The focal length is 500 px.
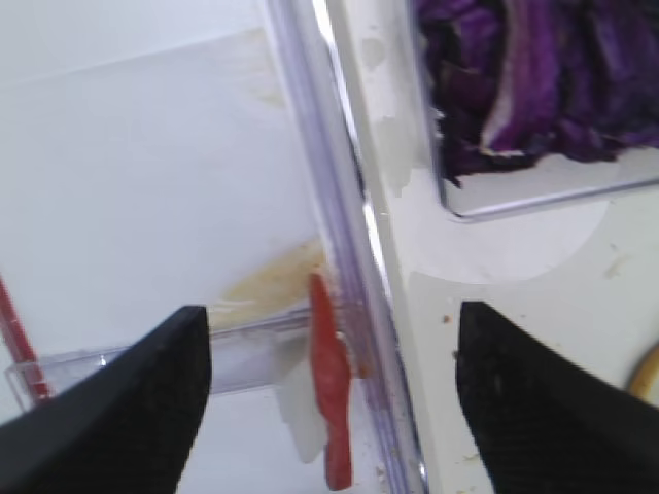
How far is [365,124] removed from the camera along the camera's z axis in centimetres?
21.6

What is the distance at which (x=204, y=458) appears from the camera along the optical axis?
0.27 metres

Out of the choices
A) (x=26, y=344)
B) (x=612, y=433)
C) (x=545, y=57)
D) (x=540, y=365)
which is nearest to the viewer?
(x=612, y=433)

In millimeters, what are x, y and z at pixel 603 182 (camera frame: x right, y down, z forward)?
(120, -18, 223)

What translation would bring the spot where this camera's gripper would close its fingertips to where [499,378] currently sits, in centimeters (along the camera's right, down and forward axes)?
(2.8, -0.2, -3.5)

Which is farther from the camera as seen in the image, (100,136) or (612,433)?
(100,136)

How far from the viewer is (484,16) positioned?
0.18 meters

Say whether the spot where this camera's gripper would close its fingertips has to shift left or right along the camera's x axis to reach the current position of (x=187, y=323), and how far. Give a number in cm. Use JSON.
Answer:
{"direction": "left", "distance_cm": 3.1}

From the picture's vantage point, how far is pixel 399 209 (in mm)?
228

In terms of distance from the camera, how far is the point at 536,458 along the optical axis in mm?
72

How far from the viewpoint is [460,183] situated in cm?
22.3

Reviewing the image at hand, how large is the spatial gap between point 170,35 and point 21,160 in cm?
8.8

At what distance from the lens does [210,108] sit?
0.711 ft

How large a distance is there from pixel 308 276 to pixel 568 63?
0.457ft

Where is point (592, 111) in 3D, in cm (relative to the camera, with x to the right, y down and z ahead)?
(9.5, -4.0, 18.4)

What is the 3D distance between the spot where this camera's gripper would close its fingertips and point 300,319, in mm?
126

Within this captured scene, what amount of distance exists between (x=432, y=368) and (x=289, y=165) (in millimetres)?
123

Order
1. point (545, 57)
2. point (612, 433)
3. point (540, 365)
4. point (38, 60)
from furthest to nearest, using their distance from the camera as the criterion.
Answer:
point (38, 60)
point (545, 57)
point (540, 365)
point (612, 433)

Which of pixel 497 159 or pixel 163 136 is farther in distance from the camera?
pixel 163 136

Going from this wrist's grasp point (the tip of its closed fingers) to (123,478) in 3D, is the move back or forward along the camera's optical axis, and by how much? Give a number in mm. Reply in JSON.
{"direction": "back", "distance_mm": 55}

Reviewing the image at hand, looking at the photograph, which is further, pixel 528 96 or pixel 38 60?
pixel 38 60

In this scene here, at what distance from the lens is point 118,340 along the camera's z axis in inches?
9.90

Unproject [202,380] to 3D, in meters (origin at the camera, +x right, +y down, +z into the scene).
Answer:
(-0.026, 0.032, 0.102)

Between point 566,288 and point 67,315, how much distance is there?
23.9 centimetres

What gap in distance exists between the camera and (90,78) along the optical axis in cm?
21.4

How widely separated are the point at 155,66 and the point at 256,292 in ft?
0.36

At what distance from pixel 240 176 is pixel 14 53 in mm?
105
